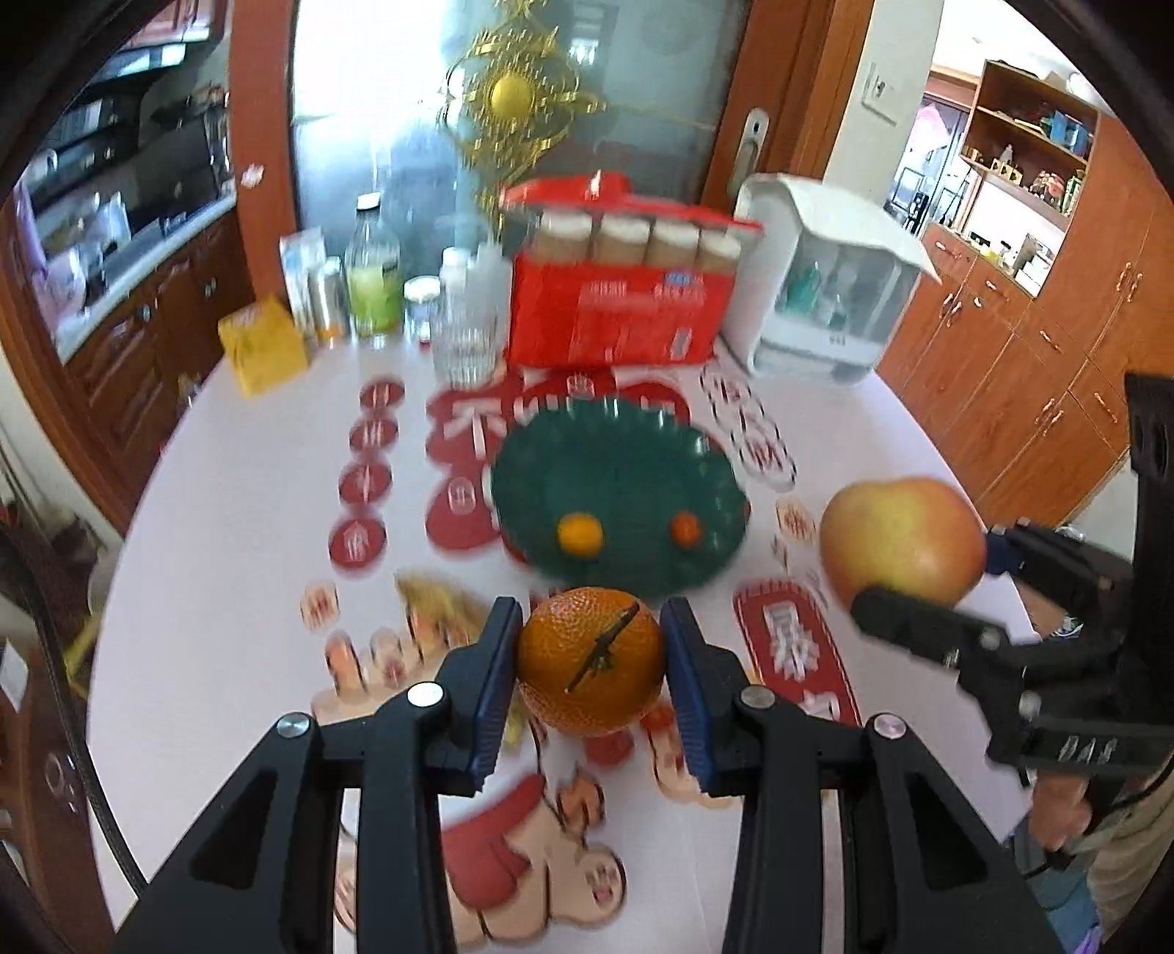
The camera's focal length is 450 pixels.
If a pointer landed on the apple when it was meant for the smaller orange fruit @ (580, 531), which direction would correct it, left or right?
left

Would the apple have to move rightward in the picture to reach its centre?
no

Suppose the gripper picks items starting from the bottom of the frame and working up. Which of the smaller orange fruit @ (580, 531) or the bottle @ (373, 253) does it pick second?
the bottle

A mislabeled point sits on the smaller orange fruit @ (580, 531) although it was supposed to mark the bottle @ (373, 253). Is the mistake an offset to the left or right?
right

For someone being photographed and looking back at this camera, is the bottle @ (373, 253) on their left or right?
right

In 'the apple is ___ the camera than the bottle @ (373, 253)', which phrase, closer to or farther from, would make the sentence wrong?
farther from

